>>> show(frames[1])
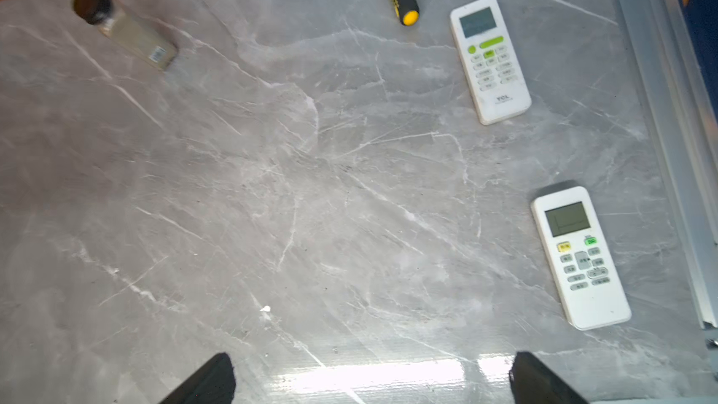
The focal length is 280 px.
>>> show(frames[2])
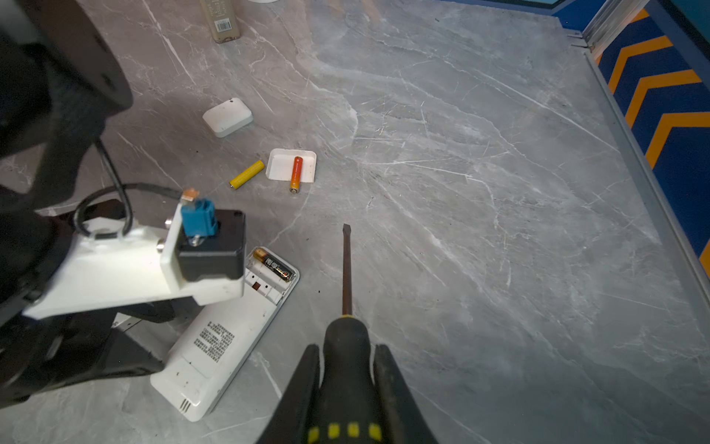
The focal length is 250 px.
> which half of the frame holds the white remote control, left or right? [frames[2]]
left
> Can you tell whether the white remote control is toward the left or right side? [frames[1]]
right
